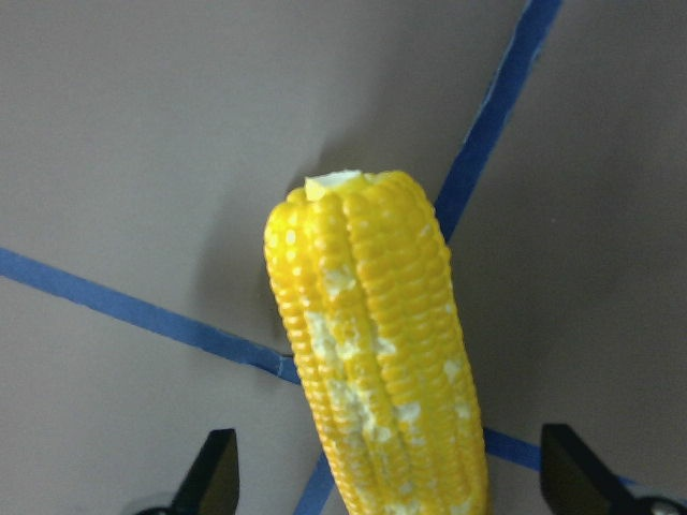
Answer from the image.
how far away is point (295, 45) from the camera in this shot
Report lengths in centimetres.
15.4 cm.
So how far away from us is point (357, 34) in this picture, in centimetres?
15.3 cm.
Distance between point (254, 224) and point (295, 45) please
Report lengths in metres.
0.059 m.
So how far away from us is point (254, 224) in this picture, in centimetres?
16.9 cm.
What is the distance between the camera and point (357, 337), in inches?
5.0 in.
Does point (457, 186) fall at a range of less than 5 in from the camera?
No.
